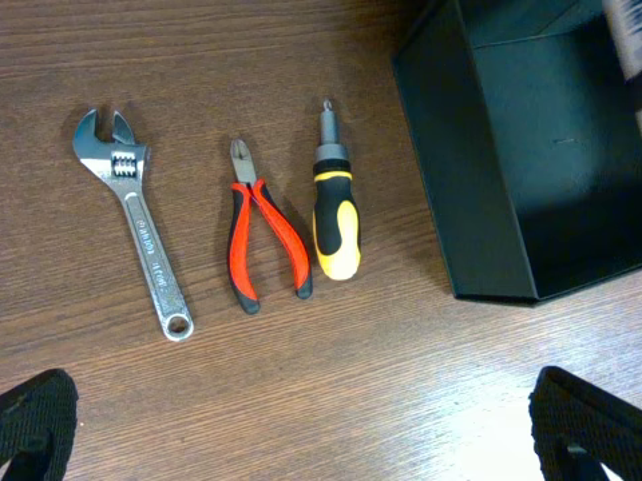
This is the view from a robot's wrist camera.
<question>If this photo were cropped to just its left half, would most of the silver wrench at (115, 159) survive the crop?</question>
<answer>yes</answer>
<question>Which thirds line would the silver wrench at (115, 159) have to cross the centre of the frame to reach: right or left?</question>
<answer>right</answer>
